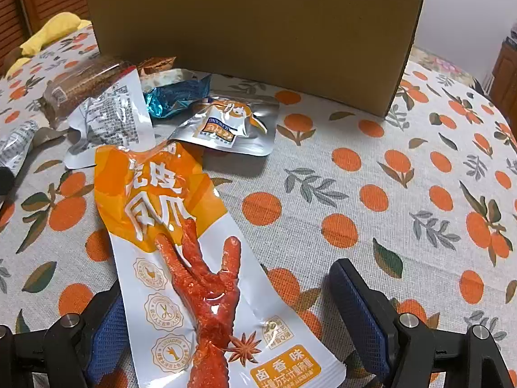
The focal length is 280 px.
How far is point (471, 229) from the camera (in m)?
0.128
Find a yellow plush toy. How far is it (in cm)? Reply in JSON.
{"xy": [61, 24], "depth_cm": 50.9}
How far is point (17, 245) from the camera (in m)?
0.125
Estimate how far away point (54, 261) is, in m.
0.120
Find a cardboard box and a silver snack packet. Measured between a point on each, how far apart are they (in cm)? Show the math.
Cardboard box: pixel (312, 17), depth: about 15.8 cm
Silver snack packet: pixel (234, 123), depth: about 16.2 cm
Difference across the image: about 9.4 cm
Depth difference = 16.2 - 15.8 = 0.4 cm
Distance = sqrt(difference across the image^2 + depth difference^2) = sqrt(9.4^2 + 0.4^2) = 9.4 cm
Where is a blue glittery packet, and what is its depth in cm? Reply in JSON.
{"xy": [164, 101], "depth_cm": 18.3}
